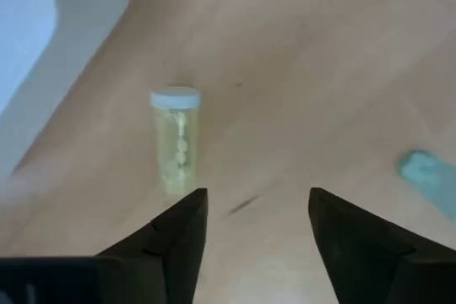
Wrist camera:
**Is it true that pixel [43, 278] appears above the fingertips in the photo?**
No.

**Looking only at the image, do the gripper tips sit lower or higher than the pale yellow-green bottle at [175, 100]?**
The gripper tips are lower in the image.

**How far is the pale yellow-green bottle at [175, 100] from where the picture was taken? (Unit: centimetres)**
Roughly 14.1 centimetres from the viewpoint.

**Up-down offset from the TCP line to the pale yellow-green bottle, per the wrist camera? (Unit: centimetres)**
I'd say 3.3 centimetres up.

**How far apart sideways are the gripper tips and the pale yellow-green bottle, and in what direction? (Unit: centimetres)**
Roughly 3.9 centimetres to the left for the pale yellow-green bottle.

